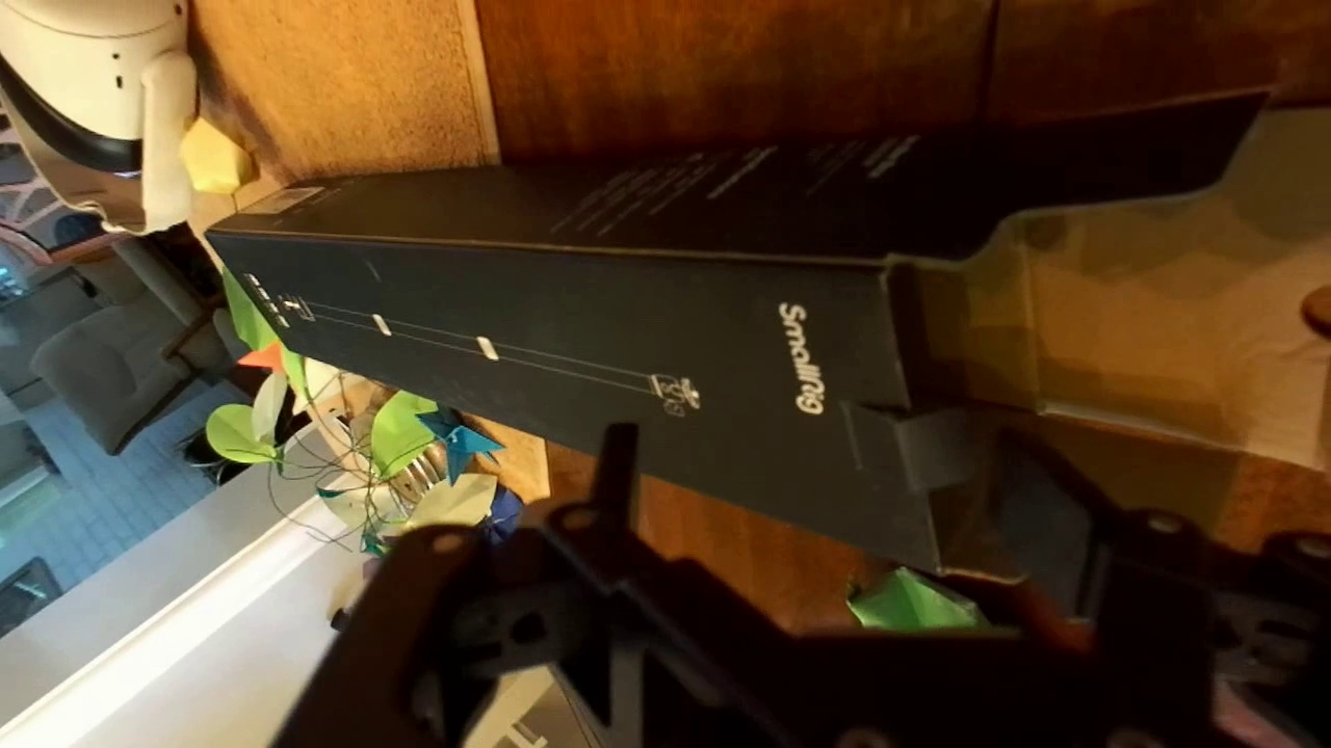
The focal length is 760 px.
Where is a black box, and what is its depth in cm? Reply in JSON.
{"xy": [584, 294], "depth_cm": 20.8}
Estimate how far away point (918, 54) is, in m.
0.18
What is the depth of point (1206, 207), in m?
0.16
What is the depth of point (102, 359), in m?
3.61
